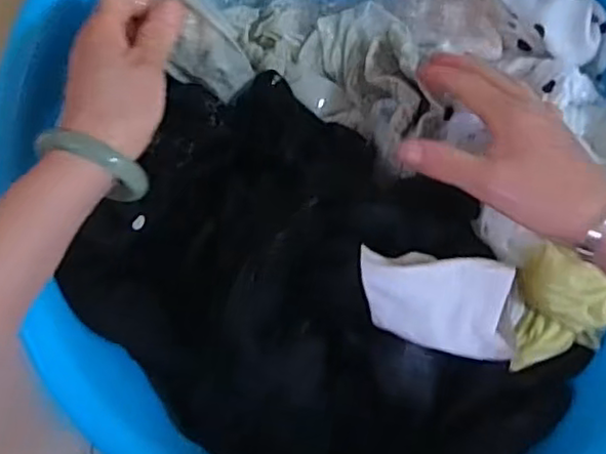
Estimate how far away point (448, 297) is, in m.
0.398
